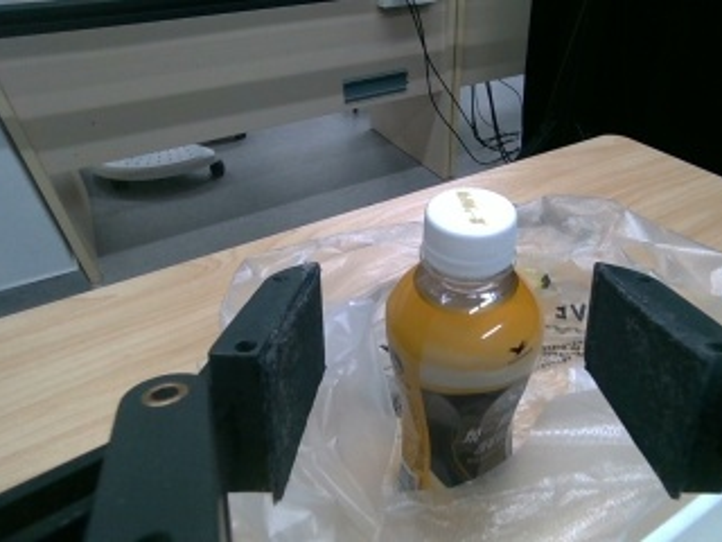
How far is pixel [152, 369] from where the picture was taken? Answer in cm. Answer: roughly 33.5 cm
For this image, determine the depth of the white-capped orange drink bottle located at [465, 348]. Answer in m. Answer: roughly 0.158 m
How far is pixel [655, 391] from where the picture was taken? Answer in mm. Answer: roughly 75 mm
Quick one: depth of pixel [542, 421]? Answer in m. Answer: roughly 0.163 m
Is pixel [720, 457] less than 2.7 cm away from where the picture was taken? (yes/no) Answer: no
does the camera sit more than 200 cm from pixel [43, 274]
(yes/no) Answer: no
